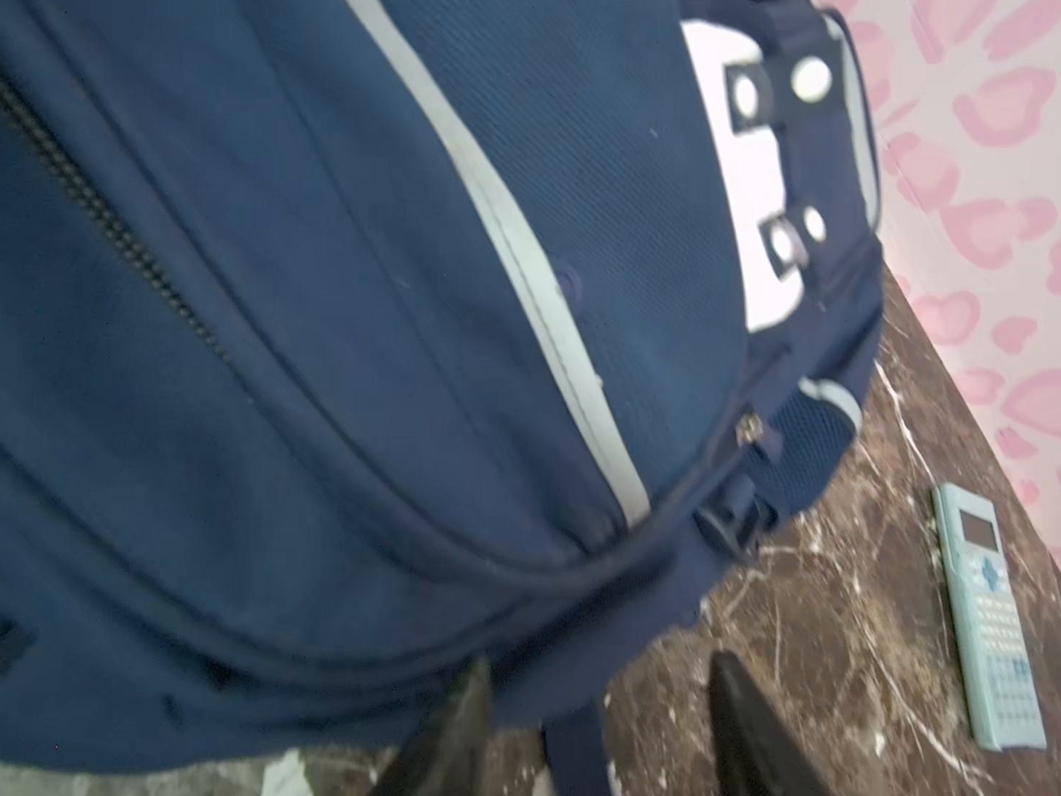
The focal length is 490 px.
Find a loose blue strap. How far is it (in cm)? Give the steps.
Position in the image: (572, 746)
Edge pixels: (545, 760), (605, 748)
Span in the image = √((605 − 545)² + (760 − 748)²) = 61 px
Actual span ≈ 2.3 cm
Distance from the camera = focal length × actual span ÷ span in the image = 490 × 2.3 ÷ 61 = 18.5 cm
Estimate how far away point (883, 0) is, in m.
0.426
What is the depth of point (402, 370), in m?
0.103
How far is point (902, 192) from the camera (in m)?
0.479
